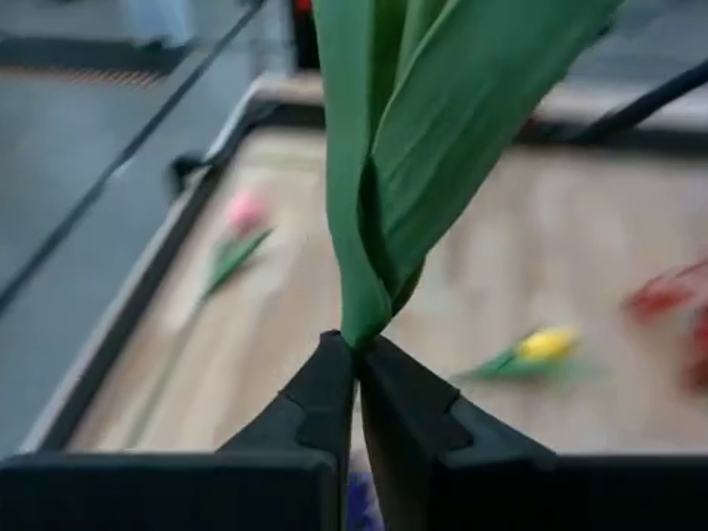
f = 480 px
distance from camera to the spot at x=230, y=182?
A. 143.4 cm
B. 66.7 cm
B. 66.7 cm
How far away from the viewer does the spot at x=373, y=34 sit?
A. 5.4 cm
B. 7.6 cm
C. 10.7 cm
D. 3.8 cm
B. 7.6 cm
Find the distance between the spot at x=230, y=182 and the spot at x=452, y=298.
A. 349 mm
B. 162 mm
A. 349 mm
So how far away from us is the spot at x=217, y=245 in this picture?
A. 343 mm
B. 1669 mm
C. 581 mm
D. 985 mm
C. 581 mm
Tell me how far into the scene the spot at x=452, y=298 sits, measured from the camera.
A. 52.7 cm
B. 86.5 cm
A. 52.7 cm
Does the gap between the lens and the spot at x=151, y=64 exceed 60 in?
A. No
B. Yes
B. Yes
